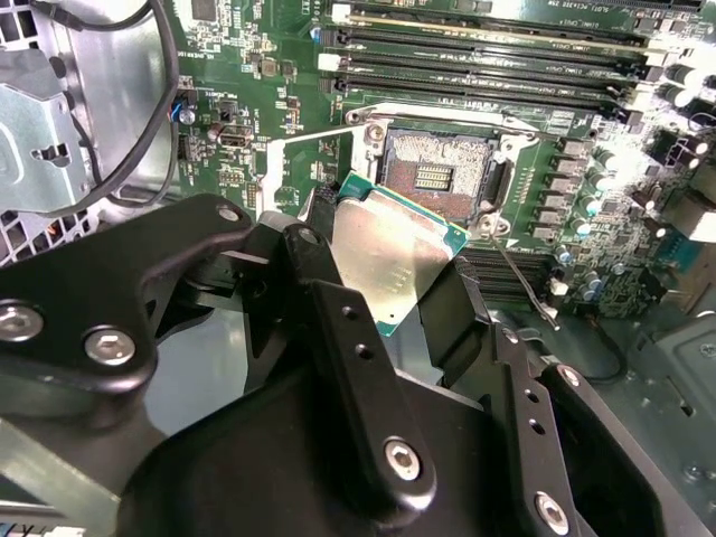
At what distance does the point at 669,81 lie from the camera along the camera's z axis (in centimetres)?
21.8

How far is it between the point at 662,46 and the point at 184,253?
235 millimetres

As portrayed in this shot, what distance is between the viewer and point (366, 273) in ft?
0.502

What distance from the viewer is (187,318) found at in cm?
10.9

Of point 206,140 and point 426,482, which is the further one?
point 206,140

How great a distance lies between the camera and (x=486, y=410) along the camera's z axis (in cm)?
9.7

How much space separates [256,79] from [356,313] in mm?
173

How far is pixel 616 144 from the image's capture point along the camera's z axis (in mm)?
236

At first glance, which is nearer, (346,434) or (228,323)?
(346,434)

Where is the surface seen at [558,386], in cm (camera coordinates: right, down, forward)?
(5.0, 3.0, 10.9)

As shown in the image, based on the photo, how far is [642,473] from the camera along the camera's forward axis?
8.8cm

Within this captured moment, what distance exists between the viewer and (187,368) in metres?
0.236

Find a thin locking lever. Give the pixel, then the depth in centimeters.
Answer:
(524, 278), 28.3 centimeters

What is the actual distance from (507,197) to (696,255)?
118 millimetres

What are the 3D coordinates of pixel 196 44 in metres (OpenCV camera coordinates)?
(-0.077, -0.107, 0.212)

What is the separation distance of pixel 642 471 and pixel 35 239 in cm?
26.9

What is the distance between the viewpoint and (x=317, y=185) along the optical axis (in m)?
0.253

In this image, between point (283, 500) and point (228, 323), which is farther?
point (228, 323)
